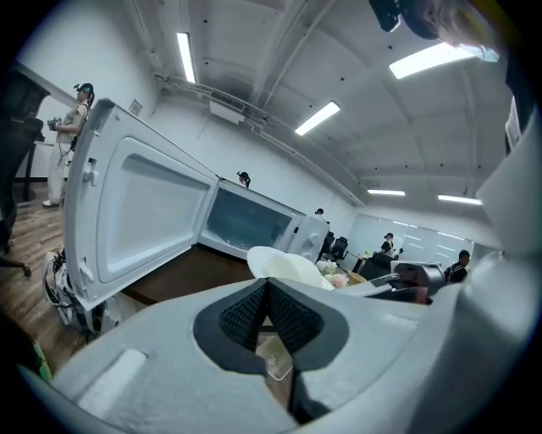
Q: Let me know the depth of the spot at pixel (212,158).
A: Approx. 3.20 m
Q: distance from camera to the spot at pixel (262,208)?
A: Approx. 0.45 m
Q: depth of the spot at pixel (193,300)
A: Approx. 0.06 m
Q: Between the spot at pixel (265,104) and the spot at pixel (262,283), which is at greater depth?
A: The spot at pixel (265,104)
